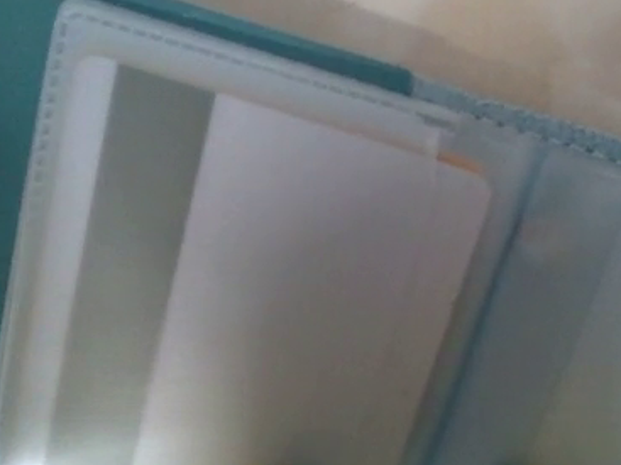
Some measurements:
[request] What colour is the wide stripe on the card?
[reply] Grey
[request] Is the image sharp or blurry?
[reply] The image is rather soft and blurry.
[request] the spot near (410, 218) further than 20 centimetres from cam
[reply] No.
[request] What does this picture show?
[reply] A close-up of an open teal holder with clear plastic sleeves, one of which contains a pale card with a wide stripe.
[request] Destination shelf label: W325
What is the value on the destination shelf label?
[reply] The destination shelf label is W325.
